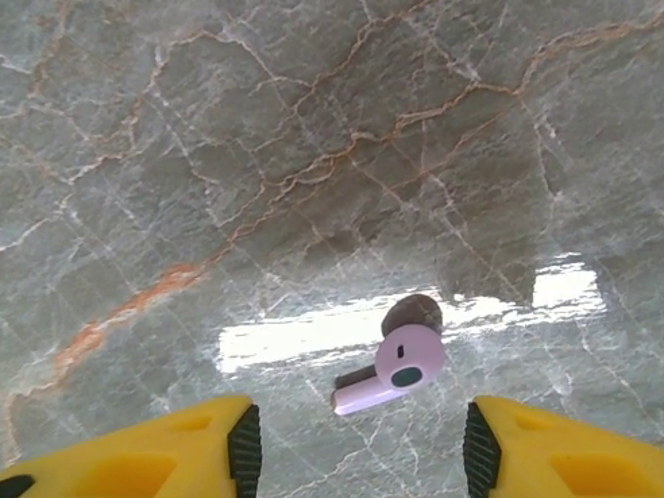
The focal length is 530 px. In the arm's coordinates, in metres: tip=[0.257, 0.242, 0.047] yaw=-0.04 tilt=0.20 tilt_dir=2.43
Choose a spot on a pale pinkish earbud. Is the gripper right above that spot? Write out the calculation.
Pale pinkish earbud: pixel (394, 365)
Where the gripper would land: (382, 335)
Gap right in the picture ≈ 0.004 m
Gap up in the picture ≈ -0.005 m
Picture right, in the arm's axes = (cos(yaw), sin(yaw)) = (cos(-0.04), sin(-0.04)) = (0.999, -0.040)
Picture up, in the arm's axes = (-sin(yaw), cos(yaw)) = (0.040, 0.999)
Move = gap right * picture right + gap up * picture up = 0.004 * (0.999, -0.040) + (-0.005) * (0.040, 0.999) = (0.004, -0.005) m
New position = tip + move = (0.257, 0.242) + (0.004, -0.005) = (0.261, 0.237) m
Length of the move = sqrt(0.004^2 + (-0.005)^2) = 0.006 m
Lined up (within 0.02 m)? 0.006 < 0.02, so yes
